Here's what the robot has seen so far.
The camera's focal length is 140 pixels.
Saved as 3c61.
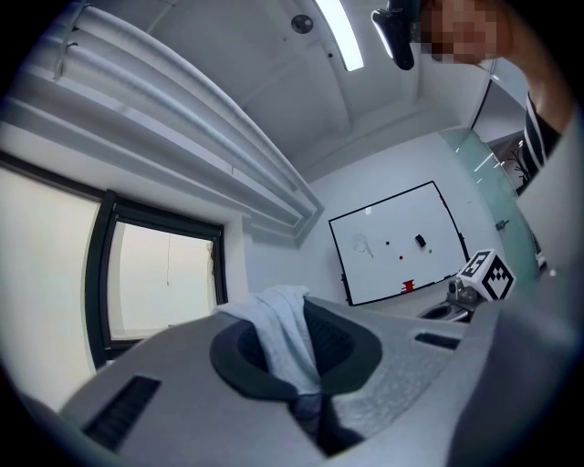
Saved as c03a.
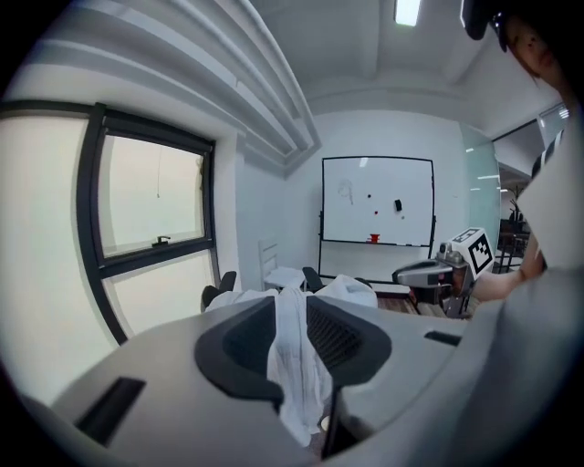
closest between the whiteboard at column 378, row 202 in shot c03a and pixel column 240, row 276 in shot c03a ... pixel column 240, row 276 in shot c03a
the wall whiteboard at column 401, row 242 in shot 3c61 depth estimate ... 109.0 cm
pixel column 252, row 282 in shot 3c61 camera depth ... 97.6 cm
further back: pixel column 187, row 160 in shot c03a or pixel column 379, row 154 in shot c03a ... pixel column 379, row 154 in shot c03a
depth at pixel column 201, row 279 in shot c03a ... 106.8 cm
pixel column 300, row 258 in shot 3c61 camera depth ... 190.7 cm
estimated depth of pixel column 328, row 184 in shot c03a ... 142.5 cm
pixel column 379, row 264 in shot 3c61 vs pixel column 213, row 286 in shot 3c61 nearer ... pixel column 213, row 286 in shot 3c61
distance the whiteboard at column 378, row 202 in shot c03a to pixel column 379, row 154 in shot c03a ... 70.2 cm
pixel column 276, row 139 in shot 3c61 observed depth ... 206.9 cm
